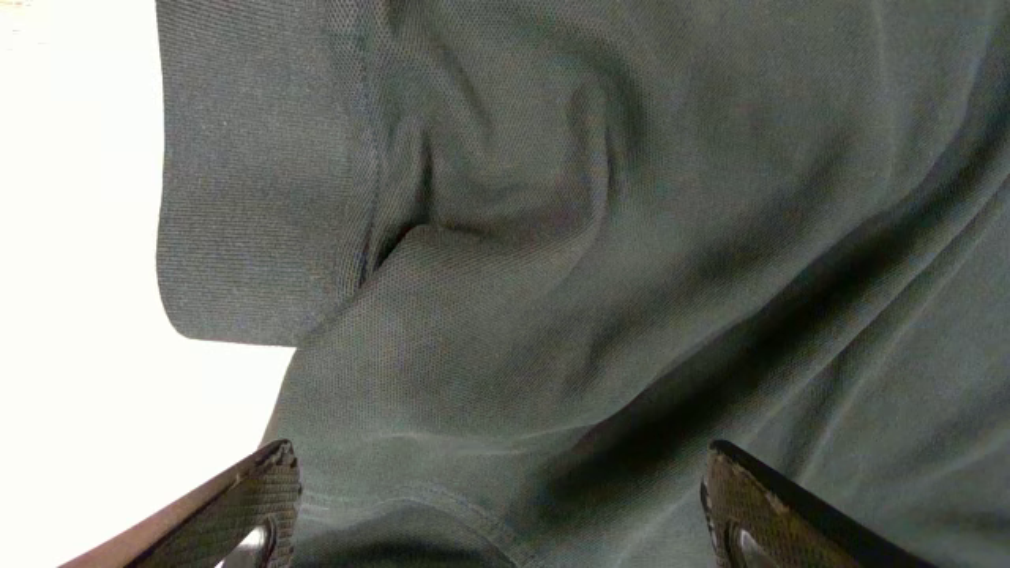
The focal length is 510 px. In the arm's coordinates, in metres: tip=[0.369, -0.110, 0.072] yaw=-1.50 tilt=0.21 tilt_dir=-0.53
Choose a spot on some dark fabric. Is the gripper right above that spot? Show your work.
Dark fabric: pixel (608, 226)
Where the gripper would land: (476, 323)
Gap right in the image ≈ 0.045 m
Gap up in the image ≈ 0.030 m
Image right, in the arm's axes = (cos(yaw), sin(yaw)) = (cos(-1.50), sin(-1.50)) = (0.071, -0.997)
Image up, in the arm's axes = (-sin(yaw), cos(yaw)) = (0.997, 0.071)
Move = gap right × image right + gap up × image up = 0.045 × (0.071, -0.997) + 0.030 × (0.997, 0.071) = (0.033, -0.043) m
New position = tip + move = (0.369, -0.110) + (0.033, -0.043) = (0.402, -0.153) m
Length of the move = √(0.033² + (-0.043)²) = 0.054 m
Lined up (within 0.02 m)? 0.054 ≥ 0.02, so no
